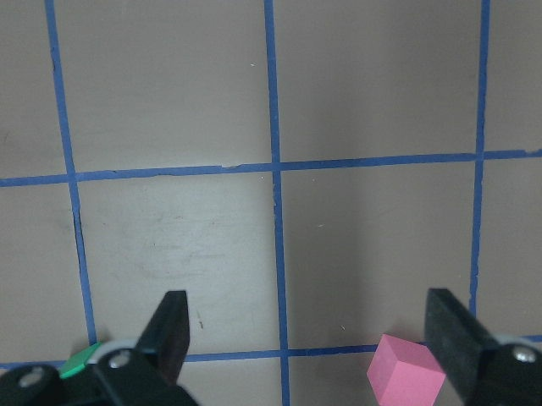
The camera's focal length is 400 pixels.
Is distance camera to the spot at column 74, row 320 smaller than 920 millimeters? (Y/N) Y
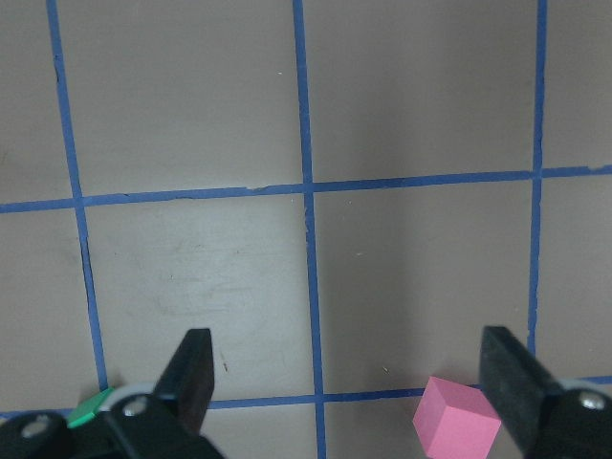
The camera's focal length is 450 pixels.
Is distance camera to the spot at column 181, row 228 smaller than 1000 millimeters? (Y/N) Y
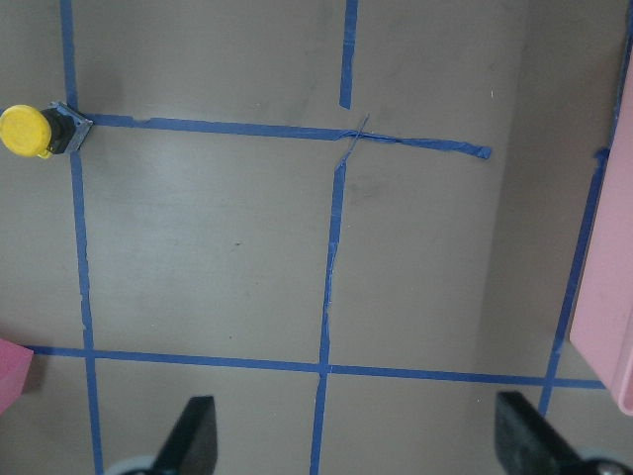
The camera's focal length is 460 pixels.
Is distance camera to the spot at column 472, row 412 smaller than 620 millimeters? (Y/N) Y
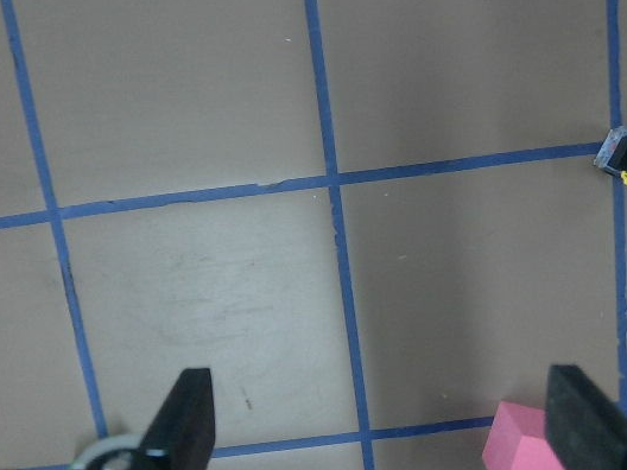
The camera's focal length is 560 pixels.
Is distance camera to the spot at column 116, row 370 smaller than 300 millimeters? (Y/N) N
